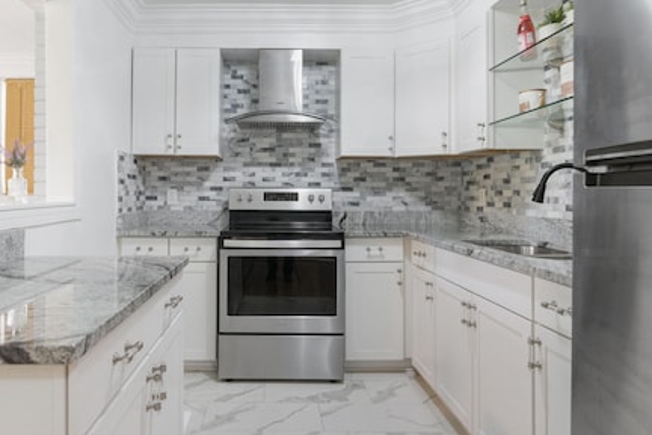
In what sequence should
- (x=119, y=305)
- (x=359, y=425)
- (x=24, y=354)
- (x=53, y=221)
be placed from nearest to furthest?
(x=24, y=354) < (x=119, y=305) < (x=53, y=221) < (x=359, y=425)

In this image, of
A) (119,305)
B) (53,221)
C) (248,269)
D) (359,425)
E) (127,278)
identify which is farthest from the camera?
(248,269)

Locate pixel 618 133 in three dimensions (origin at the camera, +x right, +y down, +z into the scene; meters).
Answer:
(0.53, -0.15, 0.96)

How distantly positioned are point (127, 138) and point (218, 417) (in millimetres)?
1858

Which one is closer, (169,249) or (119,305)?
(119,305)

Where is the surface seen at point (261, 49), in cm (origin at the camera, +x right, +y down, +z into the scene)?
(-44, -114, 332)

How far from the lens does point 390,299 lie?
3.18m

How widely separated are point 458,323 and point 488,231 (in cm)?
104

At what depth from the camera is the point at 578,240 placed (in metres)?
1.10

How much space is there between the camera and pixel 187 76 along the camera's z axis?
3.28m

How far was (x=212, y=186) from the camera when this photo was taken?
3.59 metres

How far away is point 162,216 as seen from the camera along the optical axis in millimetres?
3534

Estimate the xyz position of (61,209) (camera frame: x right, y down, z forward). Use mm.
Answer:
(-1212, -38, 2159)

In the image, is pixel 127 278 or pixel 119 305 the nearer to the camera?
pixel 119 305

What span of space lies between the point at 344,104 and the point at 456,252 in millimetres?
1432

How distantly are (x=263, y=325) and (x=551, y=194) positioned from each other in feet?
5.71

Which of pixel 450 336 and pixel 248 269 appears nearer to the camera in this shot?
pixel 450 336

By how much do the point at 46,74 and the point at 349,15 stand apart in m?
1.98

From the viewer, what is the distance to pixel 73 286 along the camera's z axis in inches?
47.8

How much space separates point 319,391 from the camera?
288cm

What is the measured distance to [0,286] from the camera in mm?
1219

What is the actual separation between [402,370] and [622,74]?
2.60m

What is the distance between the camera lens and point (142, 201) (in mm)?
3493
